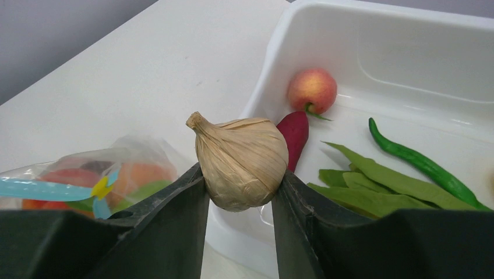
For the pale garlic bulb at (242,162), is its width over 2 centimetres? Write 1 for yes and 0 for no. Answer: 1
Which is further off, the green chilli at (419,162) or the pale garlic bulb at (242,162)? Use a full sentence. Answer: Of the green chilli at (419,162) and the pale garlic bulb at (242,162), the one sitting further away is the green chilli.
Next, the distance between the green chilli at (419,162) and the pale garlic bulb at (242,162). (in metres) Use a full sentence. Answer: Measured point to point, the green chilli at (419,162) and the pale garlic bulb at (242,162) are 0.336 metres apart.
